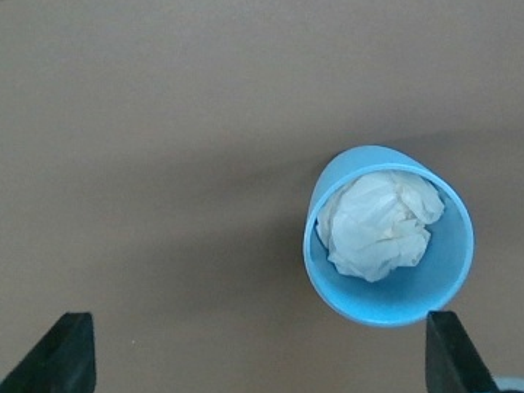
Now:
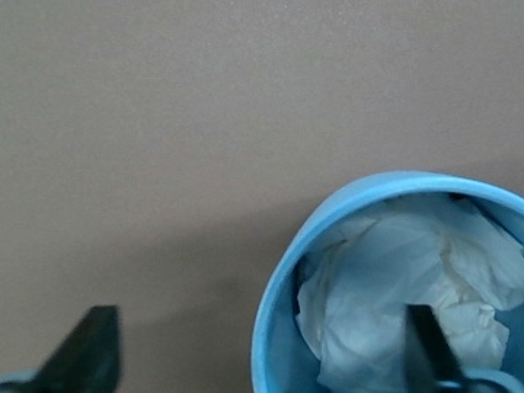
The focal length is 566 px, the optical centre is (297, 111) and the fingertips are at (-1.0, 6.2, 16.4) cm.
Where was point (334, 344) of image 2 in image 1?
[336, 241]
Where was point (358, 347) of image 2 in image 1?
[349, 243]
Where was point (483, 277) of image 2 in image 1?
[419, 205]
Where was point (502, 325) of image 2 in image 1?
[427, 231]
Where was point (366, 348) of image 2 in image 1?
[353, 244]
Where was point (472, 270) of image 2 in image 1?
[413, 202]
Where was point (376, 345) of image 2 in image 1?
[358, 242]
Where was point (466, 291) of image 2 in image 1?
[409, 213]
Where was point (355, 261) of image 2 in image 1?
[349, 197]
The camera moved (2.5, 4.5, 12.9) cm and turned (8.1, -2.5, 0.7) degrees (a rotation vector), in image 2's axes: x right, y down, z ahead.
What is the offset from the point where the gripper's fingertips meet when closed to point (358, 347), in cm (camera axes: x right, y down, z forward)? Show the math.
In image 1: (349, 243)
Lens distortion: small
Corrected for the turn = (349, 243) rotated by (-8.1, 2.5, -0.7) degrees = (379, 331)
Shift in x = 379 - 358 = 21 px
Pixels from centre = 379 - 297 = 82 px
Depth = (focal length * move right - pixels from centre * move ahead) / shift = (566 * 2.5 - 82 * 12.9) / 21 = (1415 - 1057.8) / 21 = 357.2 / 21 = 17.0 cm
Right of the camera = (x - centre x) * depth / focal length = (358 - 297) * 17.0 / 566 = 1.8 cm
Down from the camera = (y - centre y) * depth / focal length = (347 - 111) * 17.0 / 566 = 7.1 cm
Offset = (right, down, depth) - fingertips = (1.8, 7.1, 17.0) - (-1.0, 6.2, 16.4) = (2.8, 0.9, 0.6) cm
Between the fingers? maybe
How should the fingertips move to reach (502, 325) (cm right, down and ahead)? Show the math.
In image 1: (427, 231)
Lens distortion: small
Corrected for the turn = (427, 231) rotated by (-8.1, 2.5, -0.7) degrees = (461, 318)
Shift in x = 461 - 502 = -41 px
Pixels from centre = 461 - 297 = 164 px
Depth = (focal length * move right - pixels from centre * move ahead) / shift = (566 * 2.5 - 164 * 12.9) / (-41) = (1415 - 2115.6) / (-41) = -700.6 / (-41) = 17.1 cm
Right of the camera = (x - centre x) * depth / focal length = (502 - 297) * 17.1 / 566 = 6.2 cm
Down from the camera = (y - centre y) * depth / focal length = (325 - 111) * 17.1 / 566 = 6.5 cm
Offset = (right, down, depth) - fingertips = (6.2, 6.5, 17.1) - (-1.0, 6.2, 16.4) = (7.2, 0.3, 0.7) cm
Between the fingers? no
